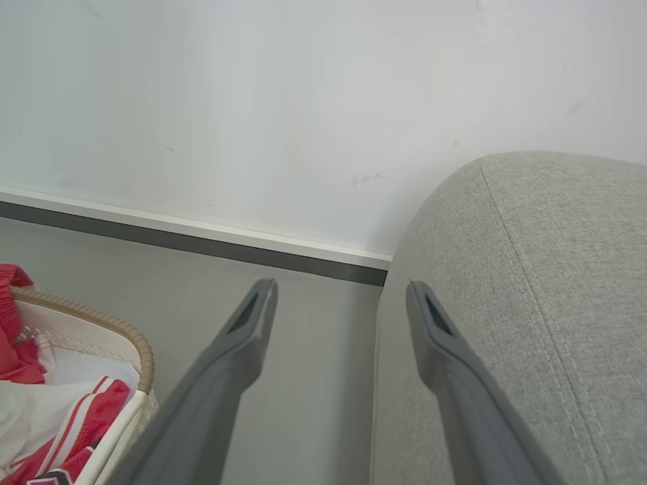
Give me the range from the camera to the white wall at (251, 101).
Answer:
around 43.9cm
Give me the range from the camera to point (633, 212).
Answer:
around 18.7cm
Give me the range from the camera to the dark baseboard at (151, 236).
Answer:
around 60.8cm
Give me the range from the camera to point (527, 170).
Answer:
around 25.1cm
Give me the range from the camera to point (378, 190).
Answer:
around 49.1cm
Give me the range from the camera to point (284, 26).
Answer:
around 38.3cm
